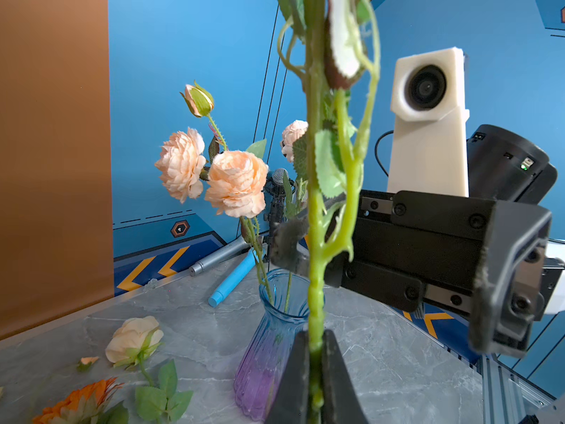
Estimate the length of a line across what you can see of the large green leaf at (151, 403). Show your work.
Real span ≈ 4.3 cm
Edge pixels: (136, 403), (166, 403)
Span in pixels = 166 − 136 = 30 px
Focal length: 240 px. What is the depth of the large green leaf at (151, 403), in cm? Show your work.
Depth = focal length × real span / span in pixels = 240 × 4.3 / 30 = 34.4 cm
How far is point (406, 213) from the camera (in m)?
0.148
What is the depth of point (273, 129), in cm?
71.1
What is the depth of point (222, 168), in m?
0.244
